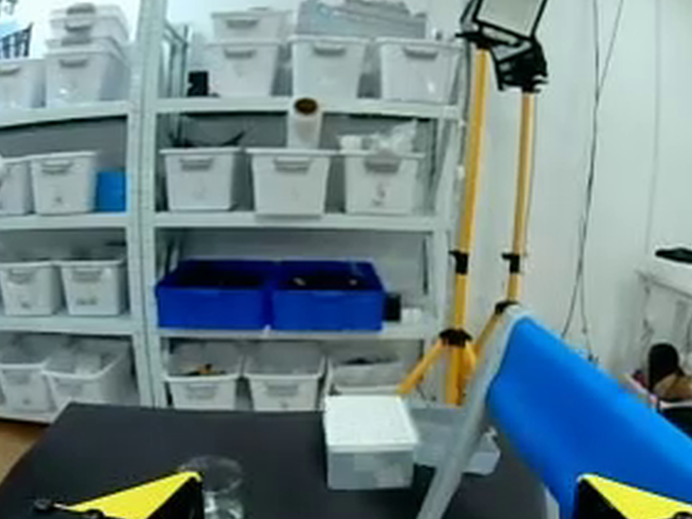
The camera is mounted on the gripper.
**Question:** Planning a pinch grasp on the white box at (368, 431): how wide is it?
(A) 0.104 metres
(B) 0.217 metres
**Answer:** (A)

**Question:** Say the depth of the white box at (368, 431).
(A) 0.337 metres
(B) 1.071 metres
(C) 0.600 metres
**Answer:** (C)

